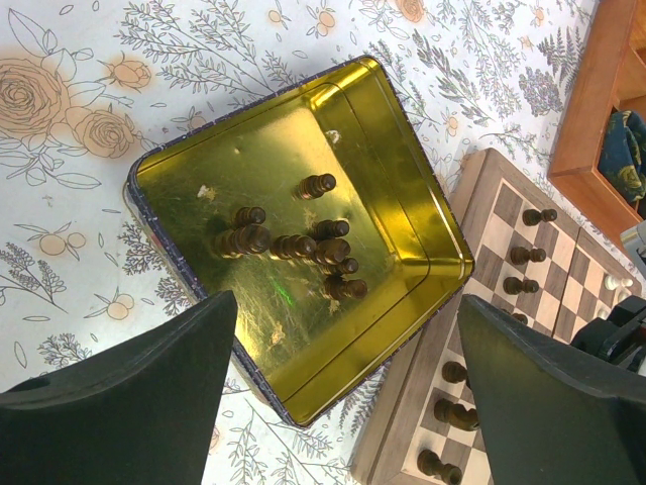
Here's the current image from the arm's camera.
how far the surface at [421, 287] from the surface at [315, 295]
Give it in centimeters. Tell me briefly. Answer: Roughly 8.4 centimeters in a straight line.
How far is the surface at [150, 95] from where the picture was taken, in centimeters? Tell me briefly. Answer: It's 26.4 centimeters away.
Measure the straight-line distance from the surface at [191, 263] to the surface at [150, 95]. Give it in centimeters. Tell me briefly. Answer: They're about 10.2 centimeters apart.
